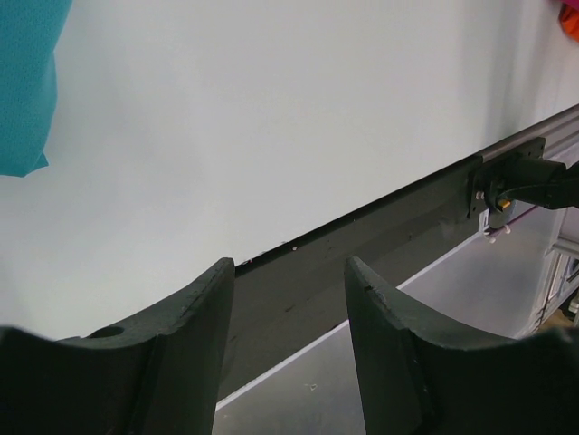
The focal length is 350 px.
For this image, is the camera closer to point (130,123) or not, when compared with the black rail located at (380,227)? yes
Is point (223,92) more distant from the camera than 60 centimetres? no
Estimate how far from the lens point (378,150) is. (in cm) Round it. about 35 centimetres
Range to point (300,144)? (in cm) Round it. about 29 centimetres
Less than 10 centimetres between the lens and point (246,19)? no
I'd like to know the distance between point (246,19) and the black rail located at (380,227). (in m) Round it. about 0.24 metres
